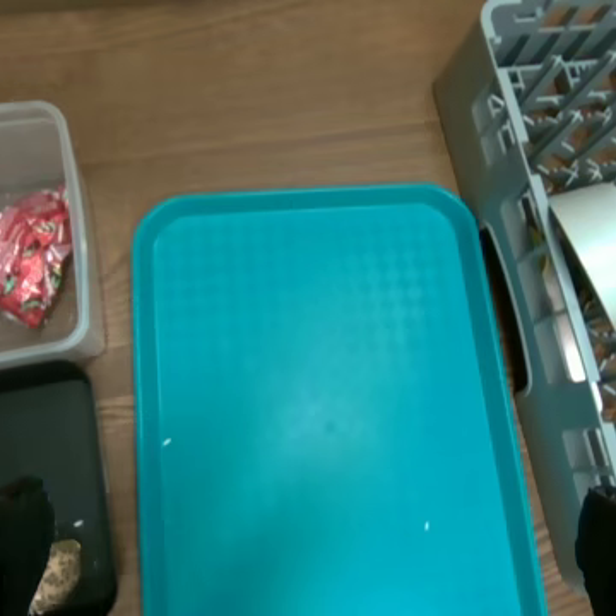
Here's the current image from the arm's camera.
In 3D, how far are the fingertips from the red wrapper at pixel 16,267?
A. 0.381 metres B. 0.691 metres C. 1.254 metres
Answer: A.
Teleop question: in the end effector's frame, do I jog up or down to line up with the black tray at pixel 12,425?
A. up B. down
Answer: B.
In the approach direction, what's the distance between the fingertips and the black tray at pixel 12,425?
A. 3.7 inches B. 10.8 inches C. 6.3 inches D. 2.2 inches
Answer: B.
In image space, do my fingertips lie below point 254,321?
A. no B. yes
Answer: B.
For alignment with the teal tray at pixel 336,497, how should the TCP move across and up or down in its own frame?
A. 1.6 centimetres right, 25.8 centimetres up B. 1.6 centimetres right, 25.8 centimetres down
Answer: B.
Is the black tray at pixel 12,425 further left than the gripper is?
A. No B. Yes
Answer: B.
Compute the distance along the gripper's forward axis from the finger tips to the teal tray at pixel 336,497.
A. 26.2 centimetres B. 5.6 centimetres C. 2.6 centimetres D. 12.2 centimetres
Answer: A.
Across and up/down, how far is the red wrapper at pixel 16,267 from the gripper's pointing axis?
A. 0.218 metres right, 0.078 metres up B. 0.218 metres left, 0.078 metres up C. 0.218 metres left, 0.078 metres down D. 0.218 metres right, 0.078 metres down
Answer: C.
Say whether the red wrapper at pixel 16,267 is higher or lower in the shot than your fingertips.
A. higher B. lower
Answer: A.
